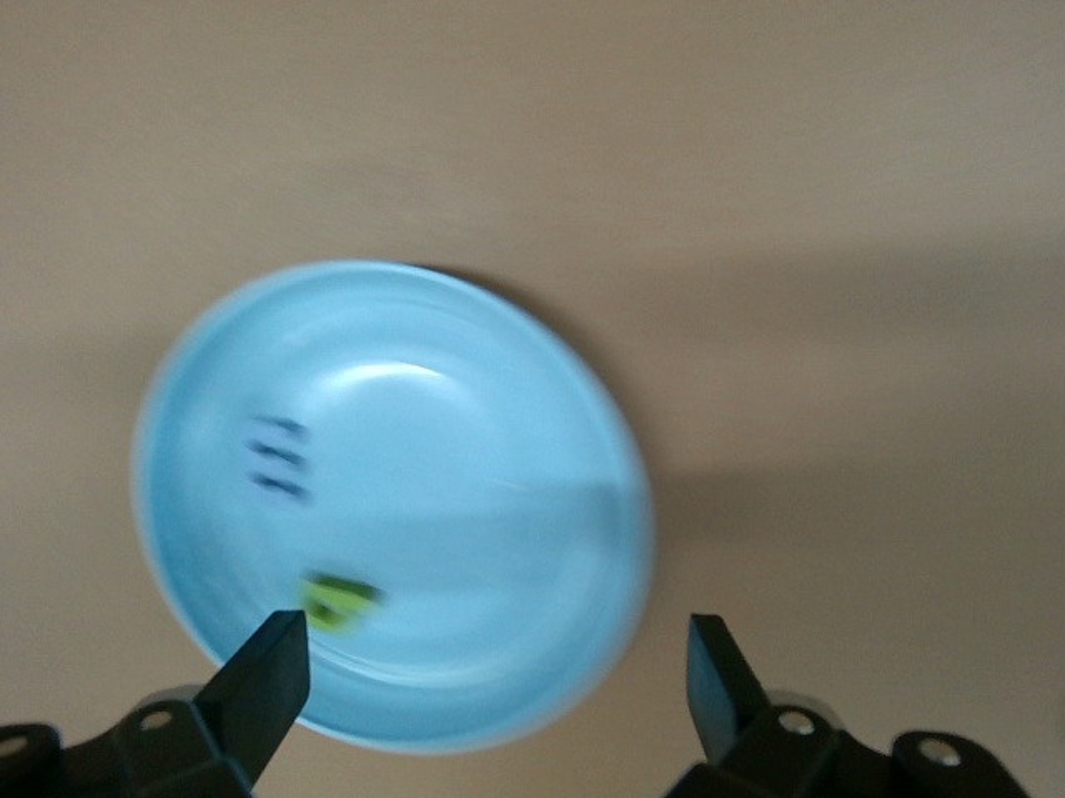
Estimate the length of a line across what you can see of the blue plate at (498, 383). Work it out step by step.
Physical size: about 20.2 cm
Edges: (174, 349), (613, 660)
Size in the image = sqrt((613 - 174)^2 + (660 - 349)^2) = 538 px
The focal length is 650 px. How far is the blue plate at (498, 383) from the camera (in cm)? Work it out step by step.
Depth = focal length * physical size / size in the image = 650 * 20.2 / 538 = 24.4 cm
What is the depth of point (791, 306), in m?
0.234
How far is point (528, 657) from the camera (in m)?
0.266
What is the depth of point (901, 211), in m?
0.223
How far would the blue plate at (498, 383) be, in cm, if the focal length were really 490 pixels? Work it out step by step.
Depth = focal length * physical size / size in the image = 490 * 20.2 / 538 = 18.4 cm
